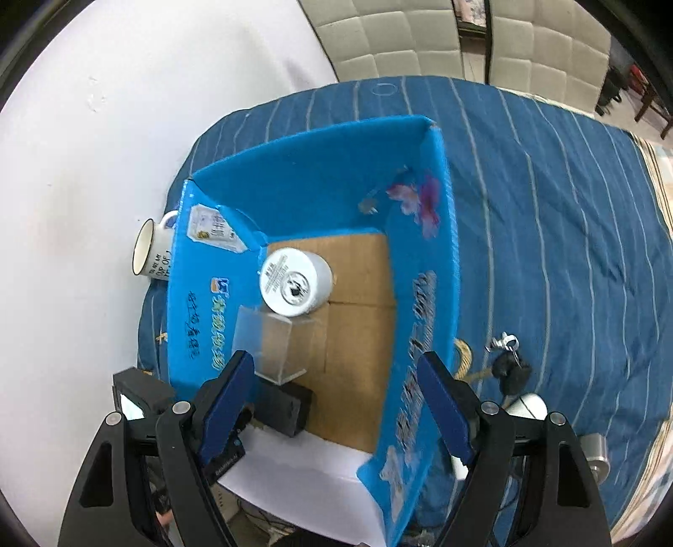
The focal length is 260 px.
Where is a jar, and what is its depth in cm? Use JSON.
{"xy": [295, 282], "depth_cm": 25.2}
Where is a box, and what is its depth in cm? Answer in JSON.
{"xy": [320, 189], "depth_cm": 23.4}
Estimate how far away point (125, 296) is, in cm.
34.4
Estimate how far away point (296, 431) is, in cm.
26.2
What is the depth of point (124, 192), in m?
0.314
